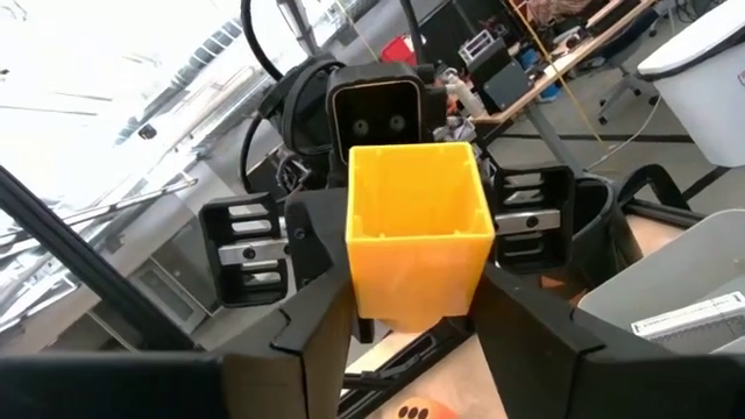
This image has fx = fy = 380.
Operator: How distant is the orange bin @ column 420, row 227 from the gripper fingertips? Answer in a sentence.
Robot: Right now, the orange bin @ column 420, row 227 is 0.014 metres from the gripper tips.
